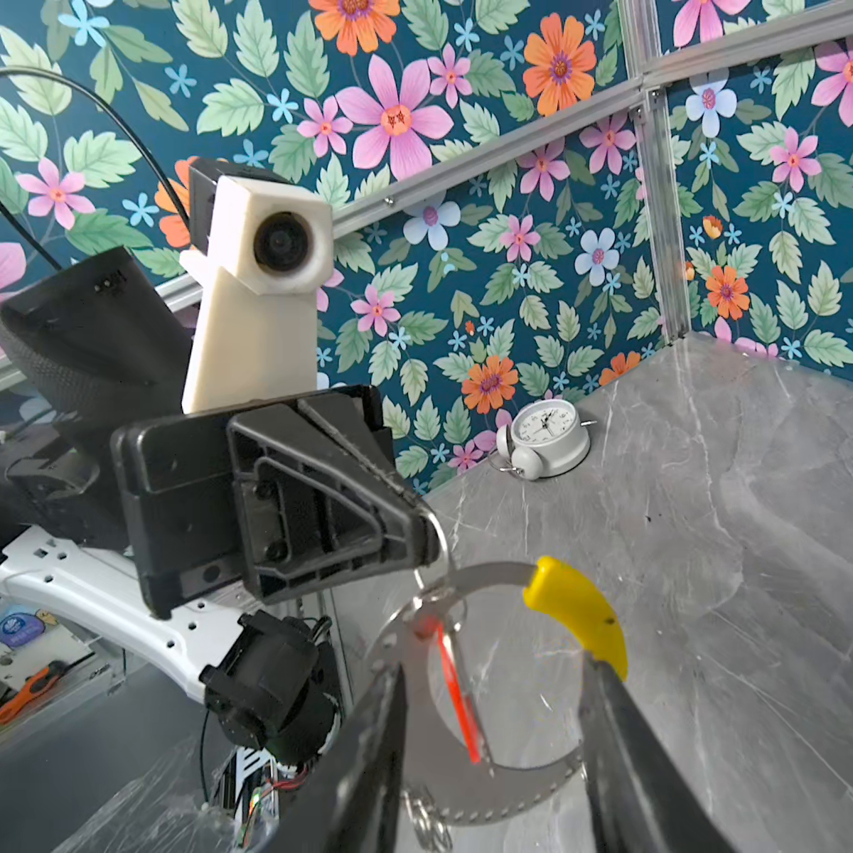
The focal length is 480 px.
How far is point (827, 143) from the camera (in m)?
0.56
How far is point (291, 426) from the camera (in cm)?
16.1
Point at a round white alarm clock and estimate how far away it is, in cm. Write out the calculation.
Pixel: (546, 439)
Edge pixels: (510, 463), (580, 416)
Size in pixels = sqrt((580 - 510)^2 + (463 - 416)^2) = 84 px
Actual size ≈ 11.8 cm
Distance = focal length * actual size / size in pixels = 480 * 11.8 / 84 = 67.4 cm
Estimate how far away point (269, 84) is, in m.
0.56
